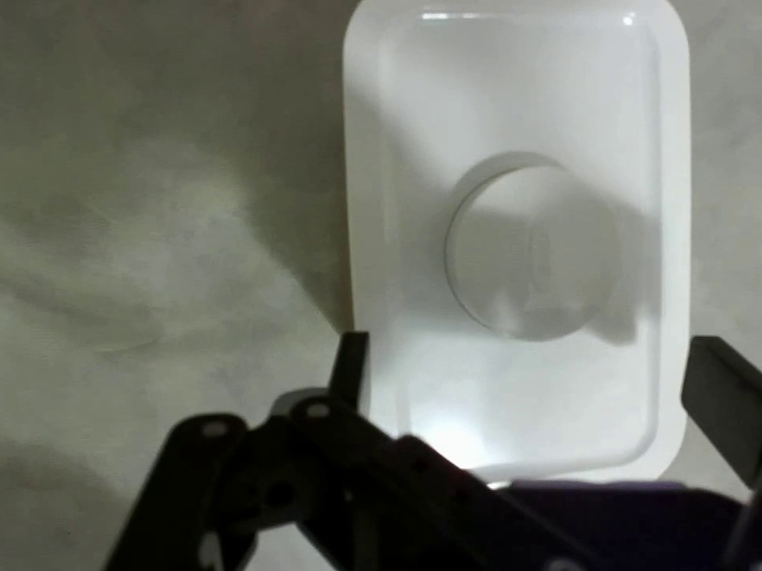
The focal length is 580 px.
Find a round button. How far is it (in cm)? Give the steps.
Position in the image: (534, 243)
Edges: (475, 319), (590, 189)
Size in the image = sqrt((590 - 475)**2 + (319 - 189)**2) = 174 px
Real size ~ 5.1 cm
Distance from the camera = focal length * real size / size in the image = 580 * 5.1 / 174 = 17.0 cm
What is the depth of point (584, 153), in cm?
17.4
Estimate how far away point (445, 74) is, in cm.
16.3
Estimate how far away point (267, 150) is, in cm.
31.2
